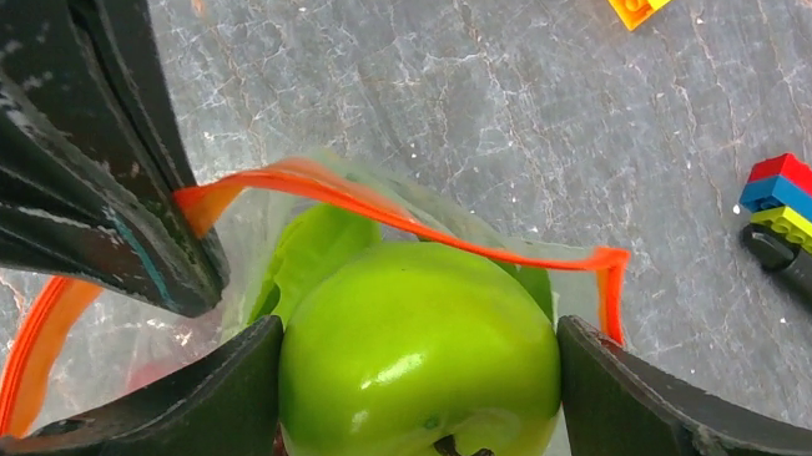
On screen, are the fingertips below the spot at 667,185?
yes
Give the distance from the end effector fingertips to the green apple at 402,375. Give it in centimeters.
3.4 cm
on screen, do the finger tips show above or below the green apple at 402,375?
above
